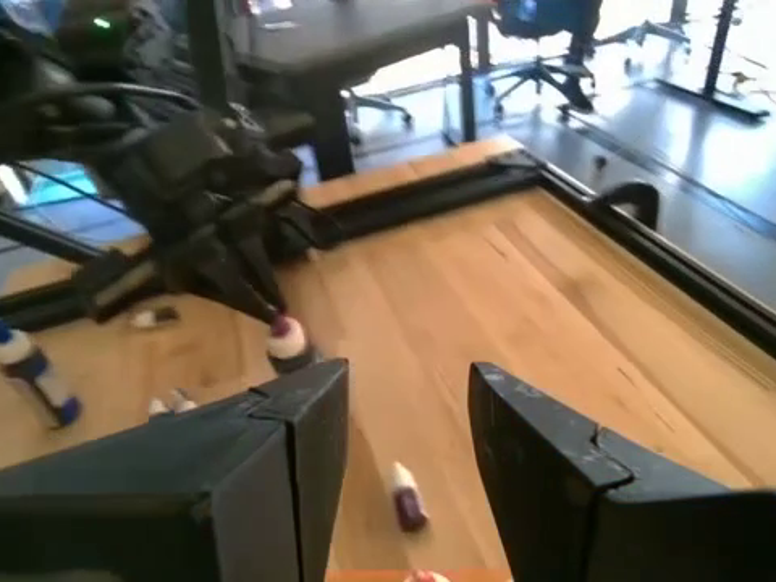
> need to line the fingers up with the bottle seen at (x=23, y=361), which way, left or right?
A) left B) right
A
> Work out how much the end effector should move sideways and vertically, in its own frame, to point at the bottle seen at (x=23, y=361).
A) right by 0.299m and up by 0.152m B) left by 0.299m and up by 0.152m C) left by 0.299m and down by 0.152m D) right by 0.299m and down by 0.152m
C
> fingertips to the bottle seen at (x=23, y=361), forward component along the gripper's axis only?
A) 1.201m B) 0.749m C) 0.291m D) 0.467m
C
